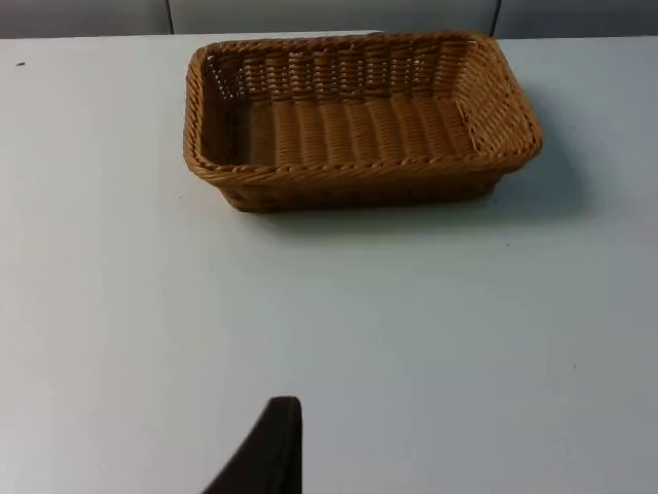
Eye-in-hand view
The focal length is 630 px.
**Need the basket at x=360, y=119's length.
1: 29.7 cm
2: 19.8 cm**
1

